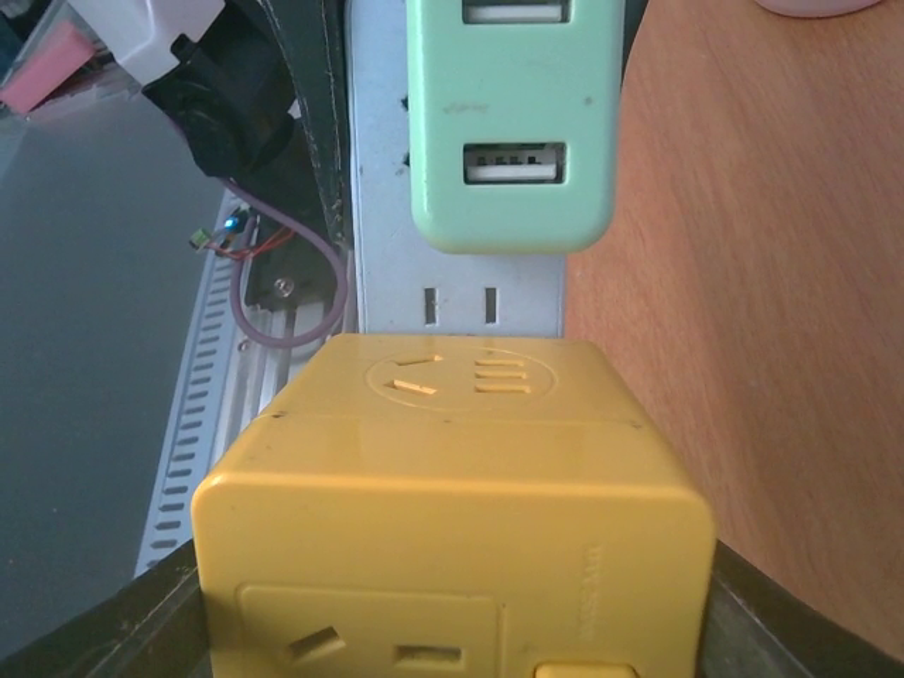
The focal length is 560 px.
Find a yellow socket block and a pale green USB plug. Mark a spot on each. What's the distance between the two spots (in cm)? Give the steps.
Yellow socket block: at (447, 507), depth: about 6.4 cm
Pale green USB plug: at (513, 81), depth: about 8.1 cm
Difference across the image: about 5.8 cm
Depth difference = 8.1 - 6.4 = 1.7 cm
Straight-line distance = sqrt(difference across the image^2 + depth difference^2) = sqrt(5.8^2 + 1.7^2) = 6.0 cm
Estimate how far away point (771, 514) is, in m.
0.248
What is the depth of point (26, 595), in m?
0.353
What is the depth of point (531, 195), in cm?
8.6
